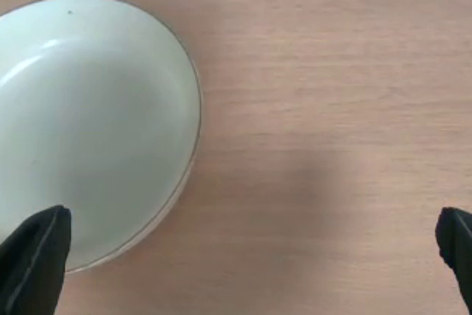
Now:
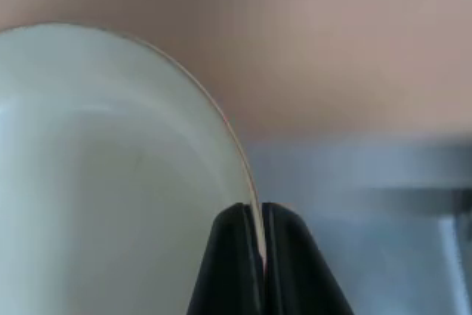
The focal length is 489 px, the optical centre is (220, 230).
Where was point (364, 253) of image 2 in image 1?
out of view
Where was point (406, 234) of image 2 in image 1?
out of view
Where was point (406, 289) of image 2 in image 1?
out of view
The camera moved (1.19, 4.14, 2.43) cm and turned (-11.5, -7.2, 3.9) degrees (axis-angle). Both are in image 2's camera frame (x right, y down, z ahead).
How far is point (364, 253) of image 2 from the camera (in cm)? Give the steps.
Match in image 1: out of view, so can't triangulate
Estimated depth ≈ 84.0 cm
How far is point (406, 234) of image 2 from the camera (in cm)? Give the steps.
Match in image 1: out of view, so can't triangulate
Estimated depth ≈ 82.1 cm
